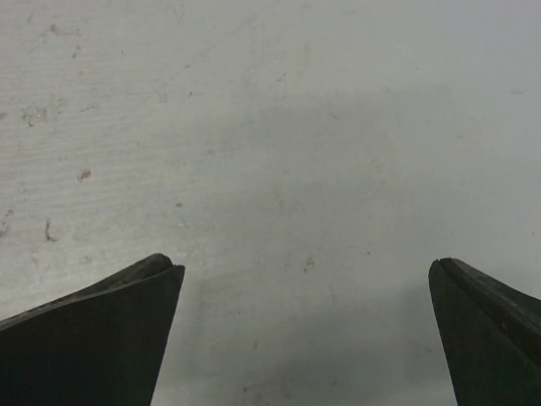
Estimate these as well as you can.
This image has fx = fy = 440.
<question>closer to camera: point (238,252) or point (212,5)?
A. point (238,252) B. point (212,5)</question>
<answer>A</answer>
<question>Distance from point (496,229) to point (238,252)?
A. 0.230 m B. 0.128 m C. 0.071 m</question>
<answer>B</answer>
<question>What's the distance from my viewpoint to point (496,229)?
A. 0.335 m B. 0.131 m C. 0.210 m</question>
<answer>C</answer>
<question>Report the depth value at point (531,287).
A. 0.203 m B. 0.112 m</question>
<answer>A</answer>
